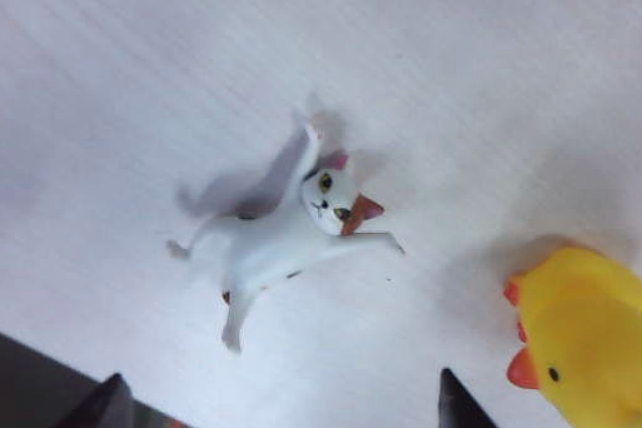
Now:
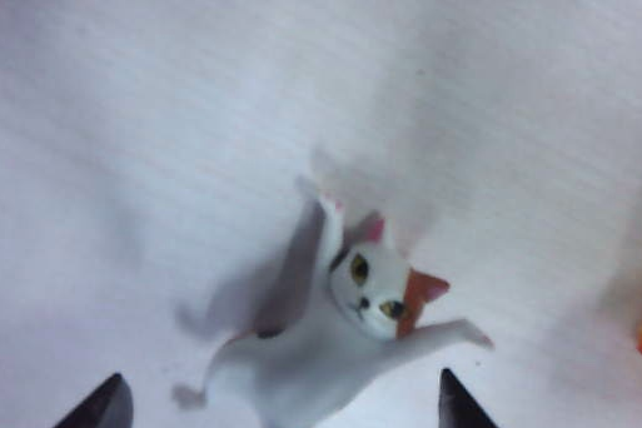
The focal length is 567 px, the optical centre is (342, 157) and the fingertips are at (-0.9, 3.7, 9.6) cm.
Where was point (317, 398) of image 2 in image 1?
[273, 268]
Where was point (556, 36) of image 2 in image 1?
[496, 55]
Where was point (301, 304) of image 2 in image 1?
[276, 200]
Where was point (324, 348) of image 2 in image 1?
[287, 232]
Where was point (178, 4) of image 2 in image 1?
out of view
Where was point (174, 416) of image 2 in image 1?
[165, 260]
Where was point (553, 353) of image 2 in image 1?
[444, 284]
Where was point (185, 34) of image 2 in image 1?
out of view
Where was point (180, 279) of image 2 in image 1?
[189, 166]
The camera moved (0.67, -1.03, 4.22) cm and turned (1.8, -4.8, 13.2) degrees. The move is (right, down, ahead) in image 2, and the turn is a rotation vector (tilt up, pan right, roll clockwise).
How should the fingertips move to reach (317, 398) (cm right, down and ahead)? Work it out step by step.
In image 1: (273, 268)
Lens distortion: small
With the camera's turn undone = (273, 268) rotated by (-1.8, 4.8, -13.2) degrees = (349, 293)
Disparity in y = 293 - 398 = -105 px
Pixels from centre = 293 - 157 = 136 px
Depth = (focal length × move down - pixels from centre × move ahead) / disparity = (567 × (-1.03) - 136 × 4.22) / (-105) = (-584.01 - 573.92) / (-105) = -1157.93 / (-105) = 11.0 cm
Right of the camera = (x - centre x) × depth / focal length = (317 - 342) × 11.0 / 567 = -0.5 cm
Down from the camera = (y - centre y) × depth / focal length = (398 - 157) × 11.0 / 567 = 4.7 cm
From the fingertips = (right, down, depth) - fingertips = (-0.5, 4.7, 11.0) - (-0.9, 3.7, 9.6) = (0.4, 1.0, 1.4) cm
Between the fingers? maybe
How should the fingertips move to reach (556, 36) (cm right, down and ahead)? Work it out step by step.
In image 1: (496, 55)
Lens distortion: small
With the camera's turn undone = (496, 55) rotated by (-1.8, 4.8, -13.2) degrees = (521, 32)
Disparity in x = 521 - 556 = -35 px
Pixels from centre = 521 - 342 = 179 px
Depth = (focal length × move right - pixels from centre × move ahead) / disparity = (567 × 0.67 - 179 × 4.22) / (-35) = (379.89 - 755.38) / (-35) = -375.49 / (-35) = 10.7 cm
Right of the camera = (x - centre x) × depth / focal length = (556 - 342) × 10.7 / 567 = 4.0 cm
Down from the camera = (y - centre y) × depth / focal length = (36 - 157) × 10.7 / 567 = -2.3 cm
From the fingertips = (right, down, depth) - fingertips = (4.0, -2.3, 10.7) - (-0.9, 3.7, 9.6) = (4.9, -6.0, 1.1) cm
Between the fingers? no
